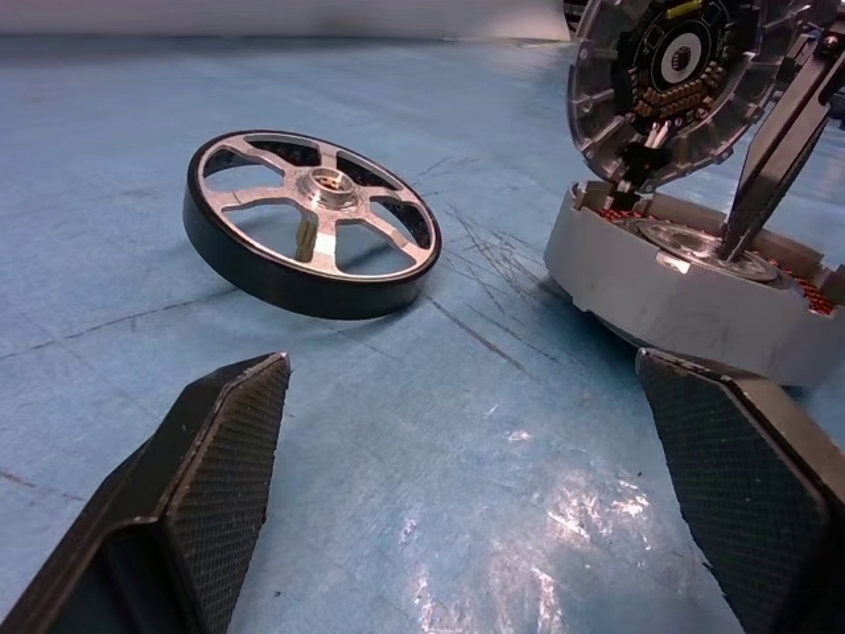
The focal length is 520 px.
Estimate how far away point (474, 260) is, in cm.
20.5
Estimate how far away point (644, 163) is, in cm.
16.4
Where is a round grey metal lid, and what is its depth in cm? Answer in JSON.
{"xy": [674, 75], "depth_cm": 15.2}
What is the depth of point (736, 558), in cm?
7.2
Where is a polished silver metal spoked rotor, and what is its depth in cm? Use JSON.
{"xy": [326, 181], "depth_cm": 17.2}
